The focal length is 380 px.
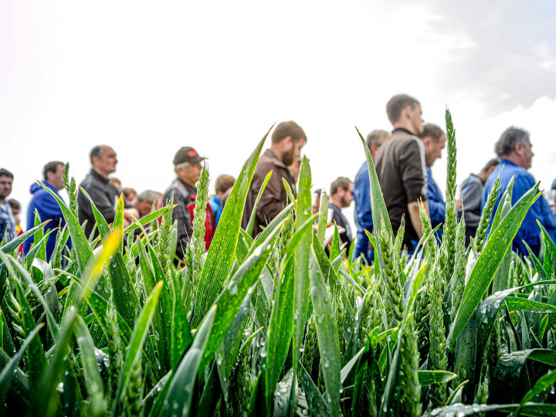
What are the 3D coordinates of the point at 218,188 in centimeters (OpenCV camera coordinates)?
(-79, -27, 496)

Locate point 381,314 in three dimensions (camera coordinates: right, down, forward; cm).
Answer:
(15, 15, 54)

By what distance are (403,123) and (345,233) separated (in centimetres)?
222

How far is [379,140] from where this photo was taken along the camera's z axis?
13.9 feet

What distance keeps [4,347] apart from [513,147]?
3.74 m

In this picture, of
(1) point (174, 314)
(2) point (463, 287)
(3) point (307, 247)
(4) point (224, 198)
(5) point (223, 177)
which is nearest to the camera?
(1) point (174, 314)

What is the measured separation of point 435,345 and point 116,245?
0.41 m

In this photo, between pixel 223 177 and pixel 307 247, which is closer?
pixel 307 247

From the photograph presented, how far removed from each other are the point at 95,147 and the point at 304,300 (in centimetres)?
432

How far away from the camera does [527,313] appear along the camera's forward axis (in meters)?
0.74

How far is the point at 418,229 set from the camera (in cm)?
278

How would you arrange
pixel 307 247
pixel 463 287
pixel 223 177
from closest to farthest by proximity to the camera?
1. pixel 307 247
2. pixel 463 287
3. pixel 223 177

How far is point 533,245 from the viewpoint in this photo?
2.93 m

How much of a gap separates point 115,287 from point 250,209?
2633mm

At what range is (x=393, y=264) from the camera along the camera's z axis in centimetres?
49

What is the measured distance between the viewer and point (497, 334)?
578 mm

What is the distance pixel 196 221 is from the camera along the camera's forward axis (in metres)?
0.54

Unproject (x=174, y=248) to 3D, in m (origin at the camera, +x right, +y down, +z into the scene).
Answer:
(-0.23, 0.09, 0.84)

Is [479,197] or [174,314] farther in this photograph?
[479,197]

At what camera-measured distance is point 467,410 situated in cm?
40

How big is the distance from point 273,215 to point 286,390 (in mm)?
2715

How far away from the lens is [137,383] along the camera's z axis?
1.06ft

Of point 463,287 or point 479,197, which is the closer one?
point 463,287
